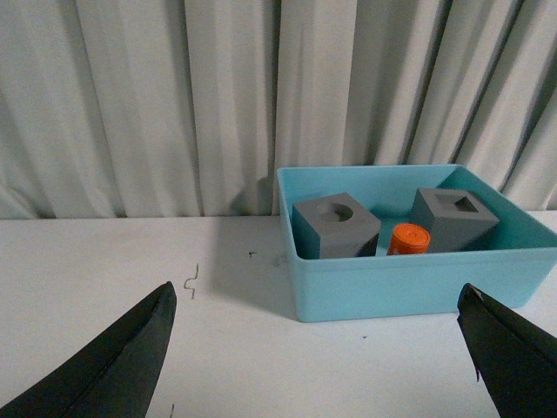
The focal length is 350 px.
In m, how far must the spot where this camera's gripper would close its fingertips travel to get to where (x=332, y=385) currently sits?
0.296

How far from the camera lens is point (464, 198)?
1.686ft

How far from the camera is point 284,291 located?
46.9 centimetres

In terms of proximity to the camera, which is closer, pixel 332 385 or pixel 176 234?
pixel 332 385

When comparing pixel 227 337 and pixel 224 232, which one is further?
pixel 224 232

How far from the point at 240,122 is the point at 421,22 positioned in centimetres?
28.9

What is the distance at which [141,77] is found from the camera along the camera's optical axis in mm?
485

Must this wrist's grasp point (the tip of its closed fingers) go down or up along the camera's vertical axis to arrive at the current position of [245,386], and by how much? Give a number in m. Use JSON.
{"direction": "down", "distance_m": 0.152}

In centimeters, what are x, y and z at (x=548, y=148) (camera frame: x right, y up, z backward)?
(46.2, 11.2, -58.7)

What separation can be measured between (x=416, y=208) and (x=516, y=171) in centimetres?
23.6

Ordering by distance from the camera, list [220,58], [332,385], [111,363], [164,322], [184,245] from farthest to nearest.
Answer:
[184,245], [220,58], [332,385], [164,322], [111,363]

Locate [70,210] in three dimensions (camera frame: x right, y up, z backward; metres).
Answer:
(-0.367, 0.007, -0.610)

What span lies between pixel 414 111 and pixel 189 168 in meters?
0.378

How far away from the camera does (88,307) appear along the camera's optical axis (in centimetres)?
44.1

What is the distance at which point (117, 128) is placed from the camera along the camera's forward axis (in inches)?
20.62

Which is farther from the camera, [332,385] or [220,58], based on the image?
[220,58]

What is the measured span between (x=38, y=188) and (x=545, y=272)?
2.469ft

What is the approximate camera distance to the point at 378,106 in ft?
1.793

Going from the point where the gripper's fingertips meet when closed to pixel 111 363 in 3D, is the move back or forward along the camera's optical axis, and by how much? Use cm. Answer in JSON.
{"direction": "back", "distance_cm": 3.3}

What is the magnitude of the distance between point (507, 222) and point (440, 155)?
16.4cm

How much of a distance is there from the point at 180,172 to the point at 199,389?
0.345 m

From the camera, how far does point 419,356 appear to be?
0.381 meters

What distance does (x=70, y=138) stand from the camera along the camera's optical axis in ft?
1.738

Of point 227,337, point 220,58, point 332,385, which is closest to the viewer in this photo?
point 332,385

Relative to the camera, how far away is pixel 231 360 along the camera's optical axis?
1.231 ft

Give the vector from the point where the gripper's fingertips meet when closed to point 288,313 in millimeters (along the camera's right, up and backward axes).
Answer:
(4, -102, -334)

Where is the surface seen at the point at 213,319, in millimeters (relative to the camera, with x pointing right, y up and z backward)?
(-79, -129, -426)
